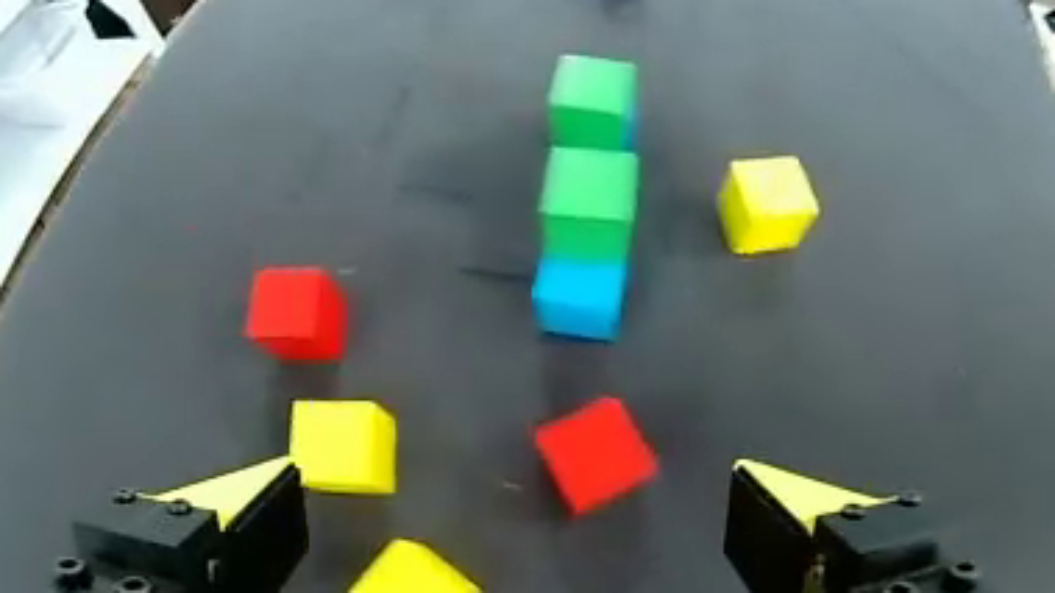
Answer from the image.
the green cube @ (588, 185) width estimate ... 3.3 cm
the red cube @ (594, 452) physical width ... 3.3 cm
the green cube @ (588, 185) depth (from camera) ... 20.4 cm
